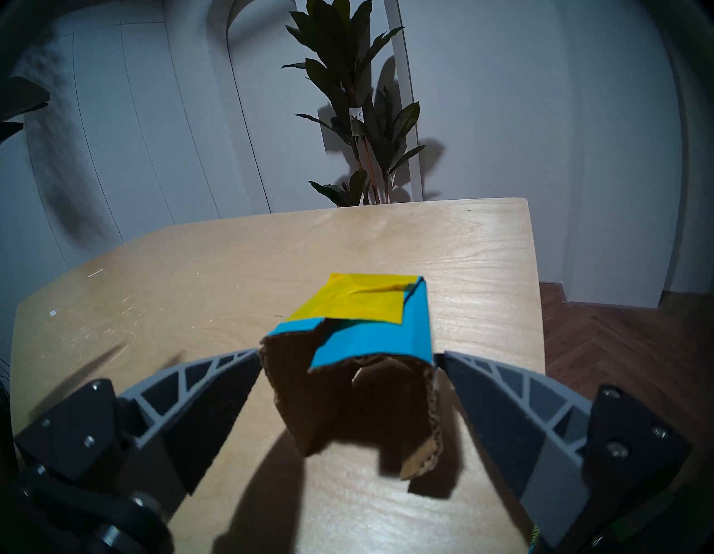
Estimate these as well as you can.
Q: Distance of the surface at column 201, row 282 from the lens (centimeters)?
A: approx. 34.0 cm
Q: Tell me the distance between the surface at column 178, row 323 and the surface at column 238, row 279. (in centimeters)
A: approx. 9.0 cm
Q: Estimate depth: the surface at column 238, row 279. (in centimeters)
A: approx. 32.3 cm
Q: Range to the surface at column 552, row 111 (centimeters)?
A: approx. 109.2 cm
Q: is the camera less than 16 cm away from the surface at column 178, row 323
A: no
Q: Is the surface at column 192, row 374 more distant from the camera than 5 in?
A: no
